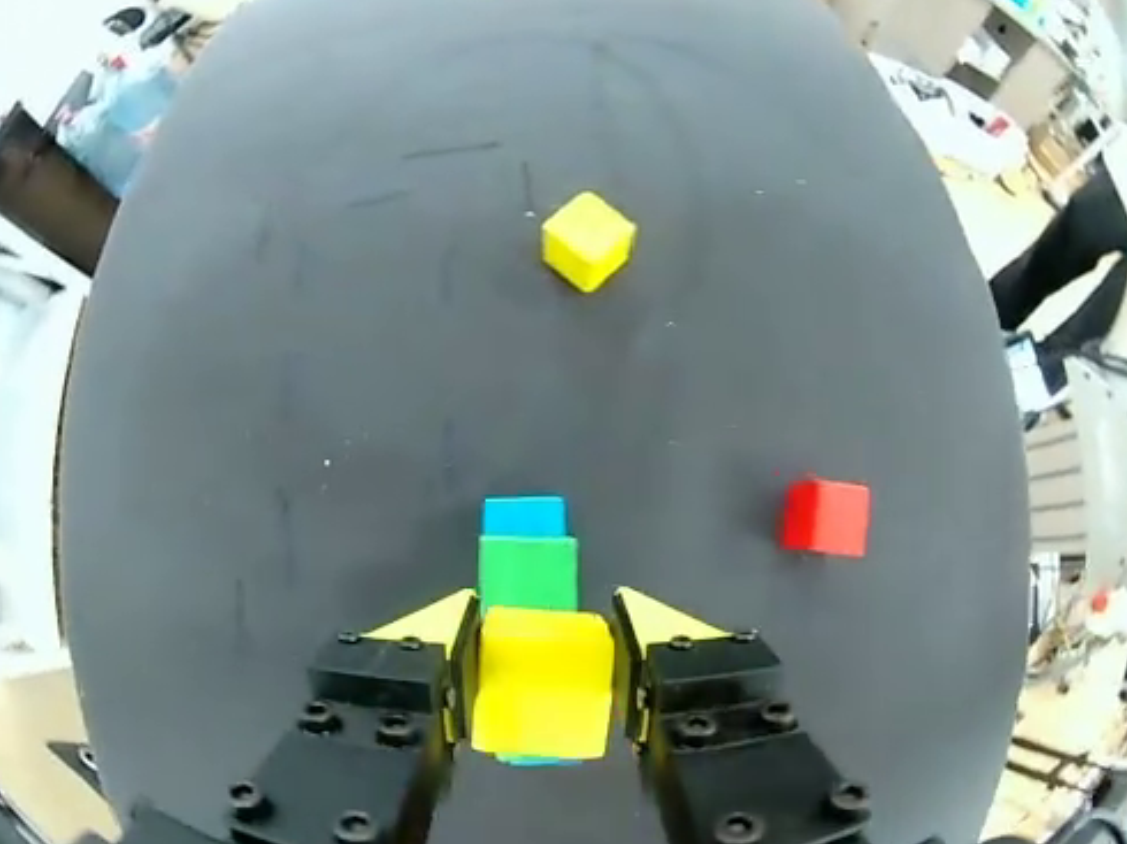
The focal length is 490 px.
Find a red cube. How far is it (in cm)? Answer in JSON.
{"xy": [826, 518], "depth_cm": 18.1}
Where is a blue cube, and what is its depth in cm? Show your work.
Location: (534, 516)
Edge pixels: (484, 517), (564, 517)
Size in the image = 564 - 484 = 80 px
Real size ~ 3.1 cm
Depth = focal length * real size / size in the image = 490 * 3.1 / 80 = 19.0 cm
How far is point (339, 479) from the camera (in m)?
0.216
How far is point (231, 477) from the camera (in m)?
0.215
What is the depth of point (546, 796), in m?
0.179
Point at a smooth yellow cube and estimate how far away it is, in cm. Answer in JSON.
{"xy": [546, 677], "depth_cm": 9.4}
